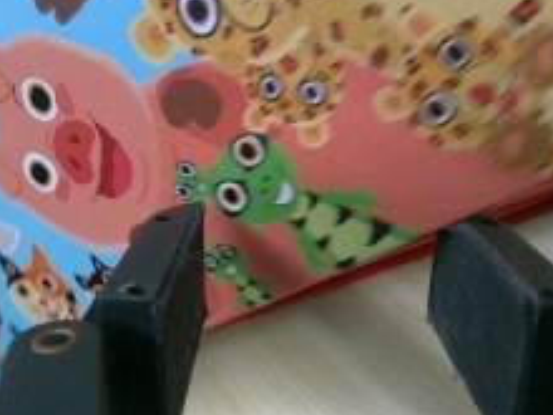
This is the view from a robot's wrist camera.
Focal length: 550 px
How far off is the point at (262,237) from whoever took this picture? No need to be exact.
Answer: Roughly 4 in.
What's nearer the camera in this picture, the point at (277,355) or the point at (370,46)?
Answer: The point at (370,46).
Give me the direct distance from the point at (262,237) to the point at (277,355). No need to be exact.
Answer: Roughly 3 in.
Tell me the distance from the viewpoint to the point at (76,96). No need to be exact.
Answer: Roughly 5 in.
